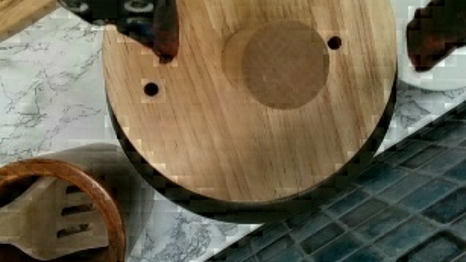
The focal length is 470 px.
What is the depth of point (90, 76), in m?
0.39
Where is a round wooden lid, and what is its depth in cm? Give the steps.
Position in the image: (248, 117)
Edges: (107, 86), (392, 86)
Size in the image = 392 − 107 = 285 px
Actual size ≈ 14.2 cm
Depth = focal length × actual size ÷ size in the image = 470 × 14.2 ÷ 285 = 23.4 cm
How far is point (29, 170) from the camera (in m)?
0.25
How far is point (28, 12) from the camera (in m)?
0.36
